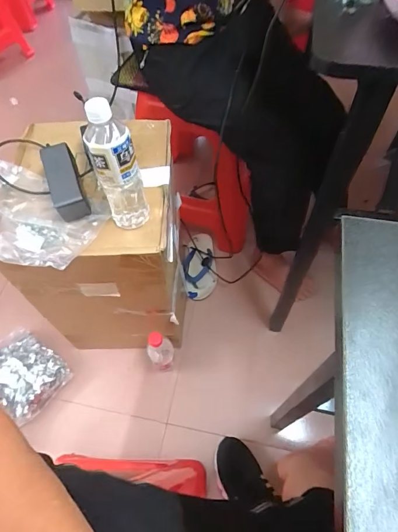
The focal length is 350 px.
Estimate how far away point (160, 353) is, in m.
0.843
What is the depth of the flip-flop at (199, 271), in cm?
108.0
